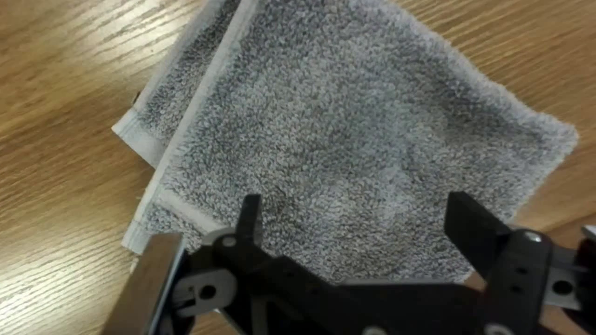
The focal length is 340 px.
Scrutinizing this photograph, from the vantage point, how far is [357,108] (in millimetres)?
172

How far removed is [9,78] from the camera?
7.02 inches

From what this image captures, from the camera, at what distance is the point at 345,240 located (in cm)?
18.9

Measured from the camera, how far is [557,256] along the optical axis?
0.113 meters

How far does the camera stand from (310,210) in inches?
7.28

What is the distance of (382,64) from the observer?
0.167 metres

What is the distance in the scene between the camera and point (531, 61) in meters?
0.174

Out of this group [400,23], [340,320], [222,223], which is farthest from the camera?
[222,223]

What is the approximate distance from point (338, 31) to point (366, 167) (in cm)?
6.9

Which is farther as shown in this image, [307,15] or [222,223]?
[222,223]

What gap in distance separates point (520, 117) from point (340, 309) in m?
0.143

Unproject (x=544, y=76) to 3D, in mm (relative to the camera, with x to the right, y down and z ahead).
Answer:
(125, -48, 176)

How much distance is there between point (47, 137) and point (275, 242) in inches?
5.37

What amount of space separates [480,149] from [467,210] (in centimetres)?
5.2

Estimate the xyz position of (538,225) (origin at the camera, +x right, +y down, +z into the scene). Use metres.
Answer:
(0.136, 0.032, 0.194)

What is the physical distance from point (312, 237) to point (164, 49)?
12.5cm

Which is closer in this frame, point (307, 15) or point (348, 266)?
point (307, 15)

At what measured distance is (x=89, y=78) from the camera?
17.8cm

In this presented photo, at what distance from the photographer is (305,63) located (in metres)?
0.168

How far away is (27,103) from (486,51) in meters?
0.240

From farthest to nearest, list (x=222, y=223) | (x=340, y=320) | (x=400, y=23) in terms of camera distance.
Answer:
(x=222, y=223), (x=400, y=23), (x=340, y=320)

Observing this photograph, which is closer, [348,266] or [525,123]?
[525,123]

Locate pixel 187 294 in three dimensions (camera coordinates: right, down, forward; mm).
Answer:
(-34, 38, 104)
